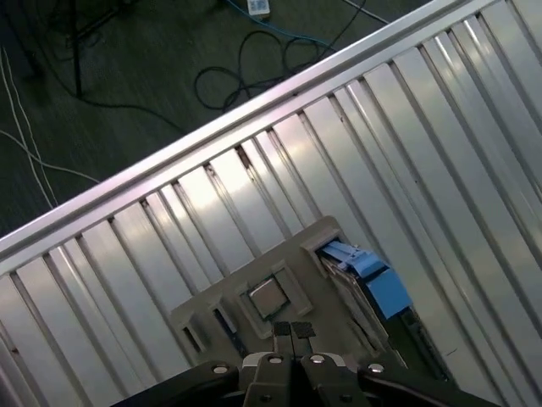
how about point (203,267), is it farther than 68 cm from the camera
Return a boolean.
false
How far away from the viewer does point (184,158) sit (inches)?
about 14.9 in
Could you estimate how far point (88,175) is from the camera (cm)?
about 118.7 cm
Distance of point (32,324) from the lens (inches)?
about 14.2 in
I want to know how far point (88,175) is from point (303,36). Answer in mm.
about 929 mm
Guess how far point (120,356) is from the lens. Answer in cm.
about 36.3 cm
